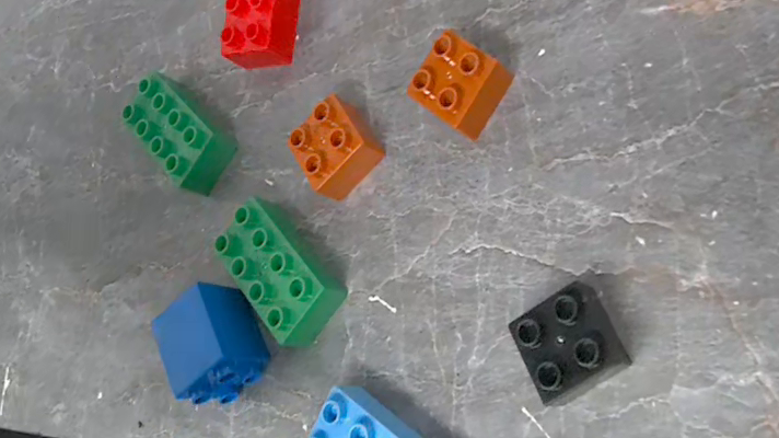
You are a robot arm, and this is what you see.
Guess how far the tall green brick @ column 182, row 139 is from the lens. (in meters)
0.370m.

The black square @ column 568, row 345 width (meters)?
0.035m.

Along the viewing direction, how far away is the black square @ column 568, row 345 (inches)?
10.4in.

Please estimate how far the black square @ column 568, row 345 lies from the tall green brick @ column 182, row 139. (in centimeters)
22.2cm.

